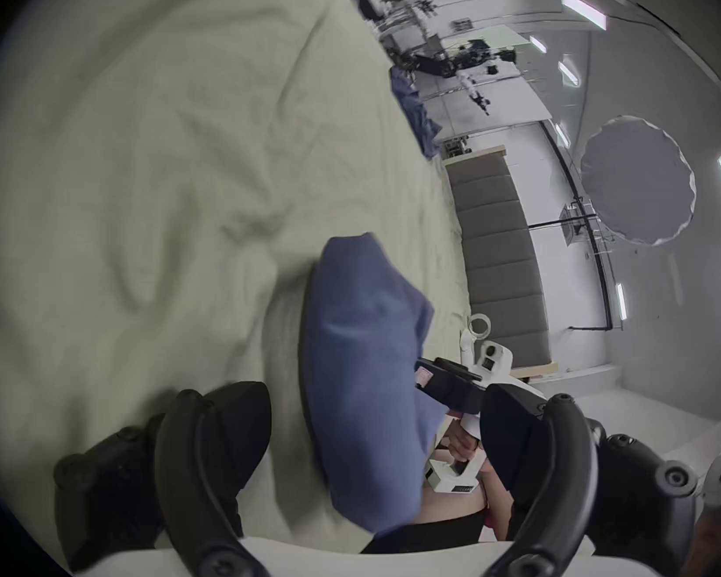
true distance pixel 204,182 to pixel 289,296	7.6 cm
viewer distance to pixel 424,390	26.8 cm
pixel 487,234 distance from lens	106.5 cm
closer: pixel 444,110 or pixel 368,200	Pixel 368,200
Euclidean pixel 424,390–pixel 444,110	350.5 cm
pixel 204,182 vs pixel 289,296 nearer	Pixel 204,182
estimated depth of pixel 179,368	7.5 cm
est. distance pixel 179,368 to pixel 368,200	23.0 cm
